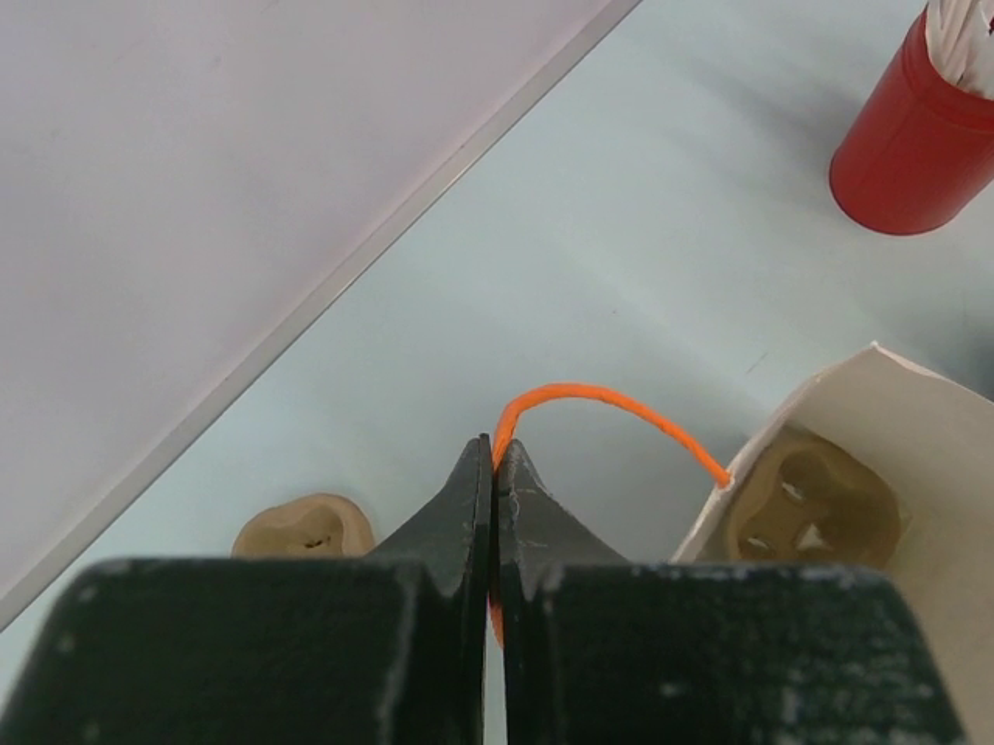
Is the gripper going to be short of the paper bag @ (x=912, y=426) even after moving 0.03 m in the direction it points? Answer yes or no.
Yes.
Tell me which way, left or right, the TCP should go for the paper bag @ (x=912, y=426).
Right.
